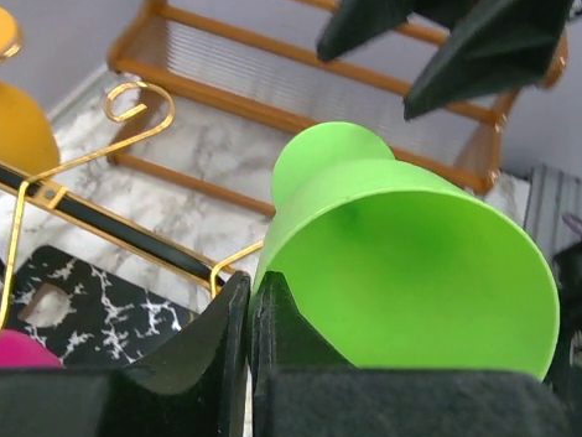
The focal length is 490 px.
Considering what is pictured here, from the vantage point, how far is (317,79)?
2.238 ft

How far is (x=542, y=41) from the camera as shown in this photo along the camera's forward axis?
233 millimetres

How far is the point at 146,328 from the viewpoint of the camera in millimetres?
555

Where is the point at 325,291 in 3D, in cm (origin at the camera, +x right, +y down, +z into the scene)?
(1.3, 2.9, 19.0)

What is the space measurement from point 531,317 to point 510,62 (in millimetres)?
154

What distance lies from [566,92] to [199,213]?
0.57 metres

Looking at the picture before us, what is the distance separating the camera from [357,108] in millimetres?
695

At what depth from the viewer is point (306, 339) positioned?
0.09 m

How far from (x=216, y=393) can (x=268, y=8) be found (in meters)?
0.67

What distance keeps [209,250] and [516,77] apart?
47.5 centimetres

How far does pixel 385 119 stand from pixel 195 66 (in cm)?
28.6

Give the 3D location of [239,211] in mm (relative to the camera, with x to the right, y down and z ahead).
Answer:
(-73, -10, 692)

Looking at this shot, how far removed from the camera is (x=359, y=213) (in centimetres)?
19.8

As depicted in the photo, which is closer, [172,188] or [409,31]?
[409,31]

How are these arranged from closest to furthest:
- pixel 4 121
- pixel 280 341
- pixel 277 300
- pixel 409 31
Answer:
pixel 280 341 < pixel 277 300 < pixel 4 121 < pixel 409 31

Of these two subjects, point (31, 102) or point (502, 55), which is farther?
point (31, 102)

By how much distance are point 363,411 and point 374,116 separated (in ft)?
2.26

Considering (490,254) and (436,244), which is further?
(436,244)

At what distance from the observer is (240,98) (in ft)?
1.96

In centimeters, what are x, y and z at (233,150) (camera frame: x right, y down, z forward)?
(-9.0, -10.6, 75.5)

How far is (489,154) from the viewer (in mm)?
593

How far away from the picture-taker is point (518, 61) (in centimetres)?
24.4

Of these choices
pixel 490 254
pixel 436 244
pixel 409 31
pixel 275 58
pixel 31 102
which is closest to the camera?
pixel 490 254
